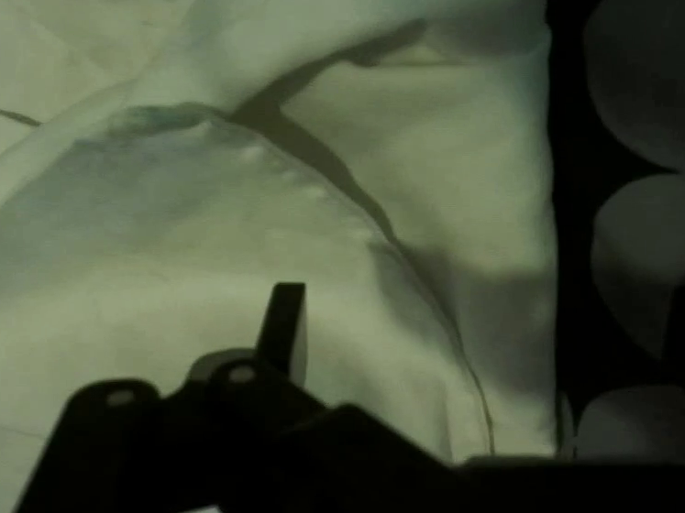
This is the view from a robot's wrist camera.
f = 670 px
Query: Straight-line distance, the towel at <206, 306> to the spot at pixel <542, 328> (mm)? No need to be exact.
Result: 111 mm
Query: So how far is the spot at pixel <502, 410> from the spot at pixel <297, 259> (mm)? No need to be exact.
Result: 76 mm
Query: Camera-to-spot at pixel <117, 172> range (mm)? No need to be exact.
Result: 216 mm
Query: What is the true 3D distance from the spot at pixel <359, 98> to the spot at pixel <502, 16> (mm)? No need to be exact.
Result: 46 mm
